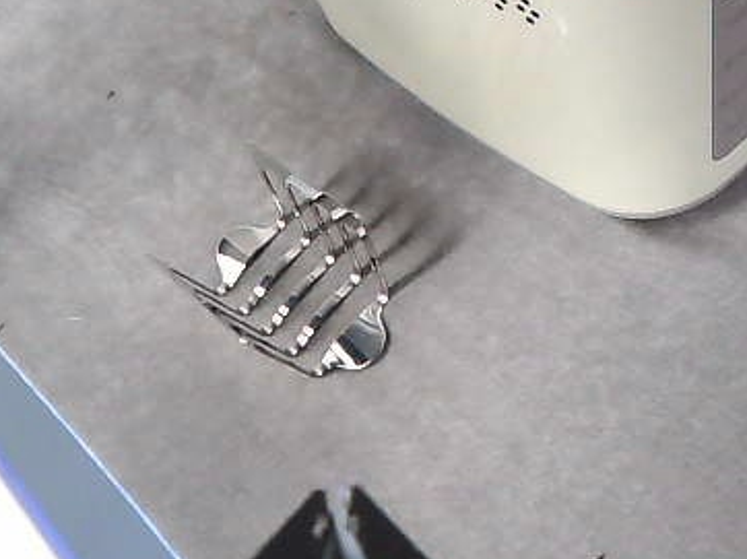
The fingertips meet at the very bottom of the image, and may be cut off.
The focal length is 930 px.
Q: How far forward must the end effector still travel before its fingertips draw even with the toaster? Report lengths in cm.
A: About 19.6 centimetres.
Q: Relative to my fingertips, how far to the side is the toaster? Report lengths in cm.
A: Right 8.6 centimetres.
